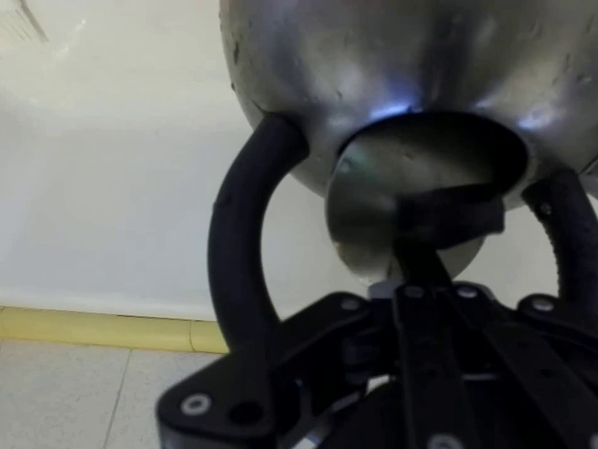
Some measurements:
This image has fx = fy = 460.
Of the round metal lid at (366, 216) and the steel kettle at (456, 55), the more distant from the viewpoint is the round metal lid.
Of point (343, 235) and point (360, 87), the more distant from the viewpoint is point (343, 235).
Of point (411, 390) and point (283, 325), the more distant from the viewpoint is point (283, 325).
